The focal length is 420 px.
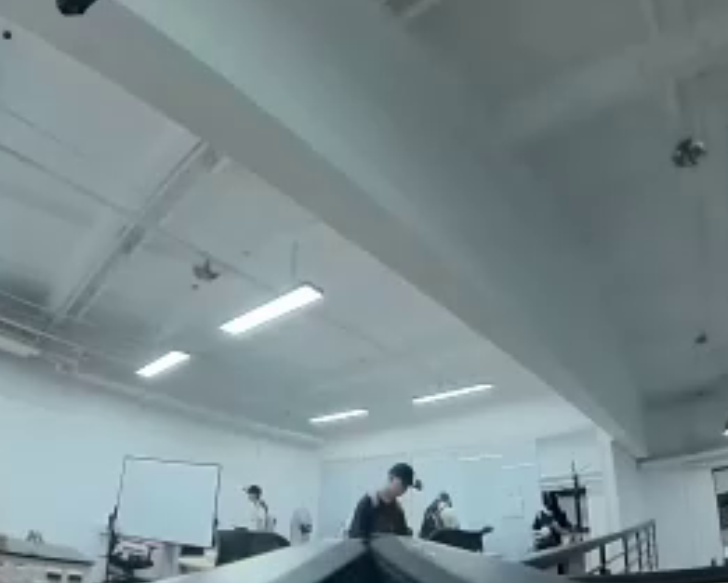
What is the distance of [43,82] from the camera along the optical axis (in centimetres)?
216.0

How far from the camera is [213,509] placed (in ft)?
13.133

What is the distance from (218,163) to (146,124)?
559 mm

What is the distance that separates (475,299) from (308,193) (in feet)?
3.188

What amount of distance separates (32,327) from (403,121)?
5251 mm

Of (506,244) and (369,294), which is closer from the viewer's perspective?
(506,244)

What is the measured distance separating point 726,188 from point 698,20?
1584mm

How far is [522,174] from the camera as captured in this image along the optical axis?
2981 mm

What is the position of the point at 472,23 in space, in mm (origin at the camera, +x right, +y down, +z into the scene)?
(600, -1511, 2150)

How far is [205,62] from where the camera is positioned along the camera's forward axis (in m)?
0.945

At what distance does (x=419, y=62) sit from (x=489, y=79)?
60.5cm

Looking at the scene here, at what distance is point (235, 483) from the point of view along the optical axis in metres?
5.867

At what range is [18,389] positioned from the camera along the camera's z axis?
4396 millimetres

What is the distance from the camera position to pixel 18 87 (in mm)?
2156

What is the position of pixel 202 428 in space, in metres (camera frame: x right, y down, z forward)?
(-2.457, 2.034, 5.913)

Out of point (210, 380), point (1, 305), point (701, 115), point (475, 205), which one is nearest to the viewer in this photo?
point (475, 205)

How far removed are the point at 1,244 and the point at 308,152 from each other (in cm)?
425.3

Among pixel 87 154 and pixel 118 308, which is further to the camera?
pixel 118 308

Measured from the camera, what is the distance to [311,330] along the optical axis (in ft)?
17.565

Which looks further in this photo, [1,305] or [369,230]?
[1,305]

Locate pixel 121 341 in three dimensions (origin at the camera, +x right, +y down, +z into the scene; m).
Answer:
(-3.439, 0.660, 5.465)

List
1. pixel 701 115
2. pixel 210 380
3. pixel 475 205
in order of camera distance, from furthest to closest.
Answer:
pixel 210 380 > pixel 701 115 > pixel 475 205

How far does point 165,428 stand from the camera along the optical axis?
220.95 inches
